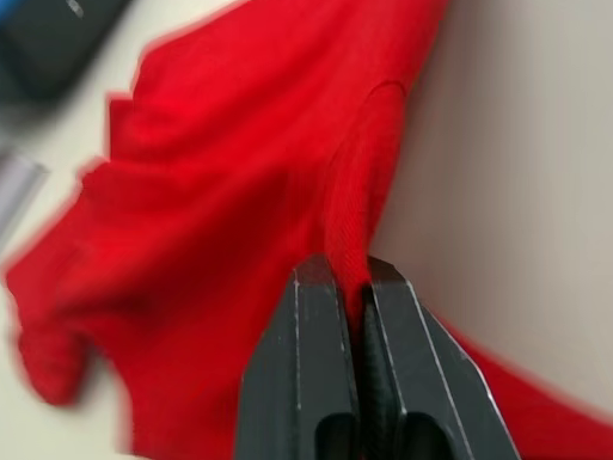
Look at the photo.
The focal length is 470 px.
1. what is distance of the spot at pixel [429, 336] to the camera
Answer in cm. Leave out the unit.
6.7
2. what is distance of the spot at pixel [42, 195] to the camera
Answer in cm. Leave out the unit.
37.3
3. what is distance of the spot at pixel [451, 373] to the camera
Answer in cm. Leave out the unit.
6.3
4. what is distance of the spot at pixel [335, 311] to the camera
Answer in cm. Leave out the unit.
6.6
